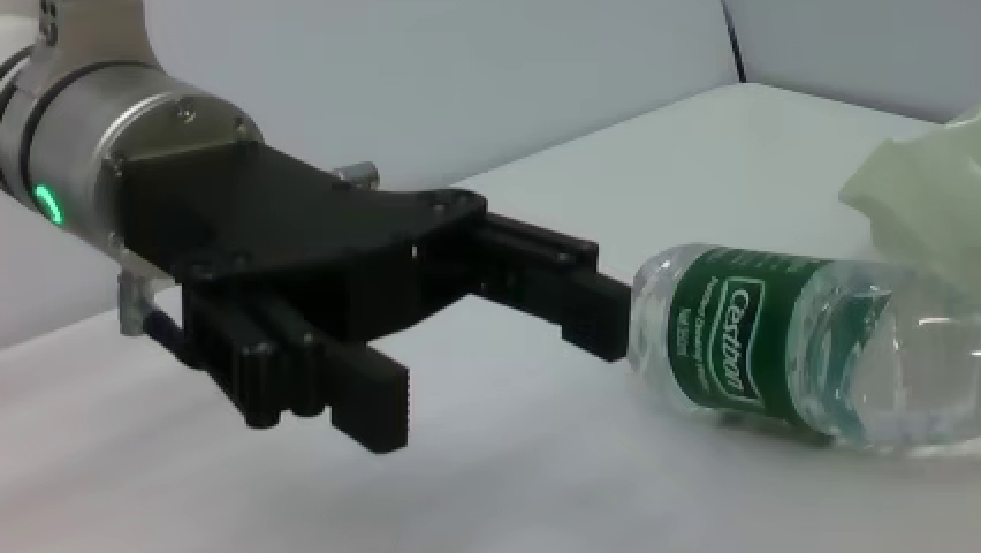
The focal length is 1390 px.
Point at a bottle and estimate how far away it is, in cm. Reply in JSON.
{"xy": [867, 353], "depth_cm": 44.7}
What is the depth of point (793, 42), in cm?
92.3
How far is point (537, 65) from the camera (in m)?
0.939
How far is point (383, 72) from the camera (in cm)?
89.7
